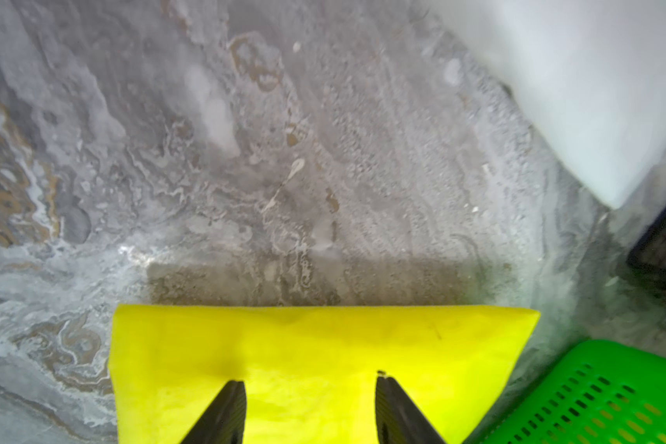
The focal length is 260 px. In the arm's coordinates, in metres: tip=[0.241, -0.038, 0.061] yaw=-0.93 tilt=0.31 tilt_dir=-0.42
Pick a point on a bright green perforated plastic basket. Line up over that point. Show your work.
Bright green perforated plastic basket: at (606, 414)
Going straight down, the gripper lands at: (305, 360)
Gap right in the picture ≈ 0.213 m
Gap up in the picture ≈ -0.092 m
Picture right, in the arm's axes = (cos(yaw), sin(yaw)) = (cos(-0.93), sin(-0.93)) = (0.598, -0.802)
Picture up, in the arm's axes = (-sin(yaw), cos(yaw)) = (0.802, 0.598)
Move = gap right × picture right + gap up × picture up = 0.213 × (0.598, -0.802) + (-0.092) × (0.802, 0.598) = (0.054, -0.226) m
Target = tip + move = (0.241, -0.038) + (0.054, -0.226) = (0.295, -0.264) m
Length of the move = √(0.054² + (-0.226)²) = 0.232 m
Lined up to begin with (within 0.02 m)? 0.232 ≥ 0.02, so no
